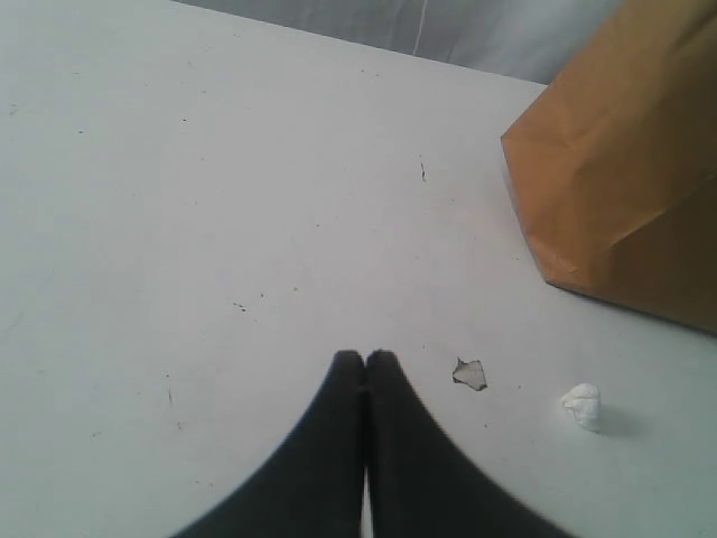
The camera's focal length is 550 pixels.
<question>how far away is the spot at pixel (189, 110) from the camera in this shot</question>
<answer>Roughly 47.7 centimetres</answer>
<question>how far away is the spot at pixel (22, 206) from the camera in this shot</question>
<answer>Roughly 34.2 centimetres</answer>
<question>how far away is the spot at pixel (208, 50) from the camera in this shot</question>
<answer>Roughly 57.9 centimetres</answer>
<question>how far away is the small torn scrap seen at (471, 374) from the camera in this shot</question>
<answer>Roughly 31.9 centimetres</answer>
<question>how far away is the white crumpled wad seen at (583, 407) from the camera in this shot</question>
<answer>Roughly 30.5 centimetres</answer>
<question>how far away is the spot at pixel (623, 472) from the camera in this shot</question>
<answer>Roughly 29.3 centimetres</answer>
<question>For the spot at pixel (651, 323) and the spot at pixel (226, 326), whose distance to the camera is larger?</question>
<answer>The spot at pixel (651, 323)</answer>
<question>Compute the depth of the spot at pixel (561, 340) in camera coordinates.</question>
<answer>Roughly 35.9 centimetres</answer>
